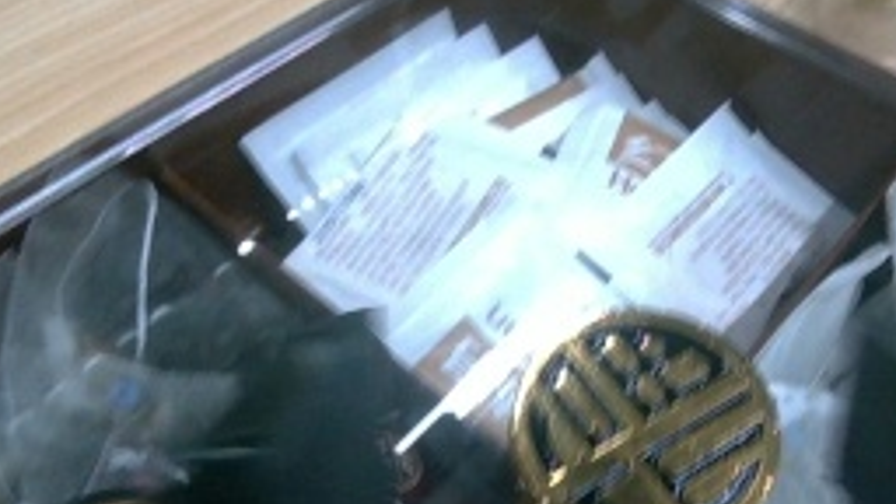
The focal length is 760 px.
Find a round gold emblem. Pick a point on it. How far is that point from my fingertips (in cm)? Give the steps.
Where the fingertips would meet: at (607, 394), depth ≈ 11.4 cm
Round gold emblem: at (642, 418), depth ≈ 9.3 cm
Ahead = object depth − fingertip depth = 9.3 − 11.4 = -2.1 cm
Right of the fingertips ≈ 0.3 cm
Down from the fingertips ≈ 0.2 cm
Total distance = √(ahead² + right² + down²) = √((-2.1)² + 0.3² + 0.2²) = 2.1 cm
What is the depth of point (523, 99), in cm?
21.2
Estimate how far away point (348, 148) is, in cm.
19.3
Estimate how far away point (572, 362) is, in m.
0.096
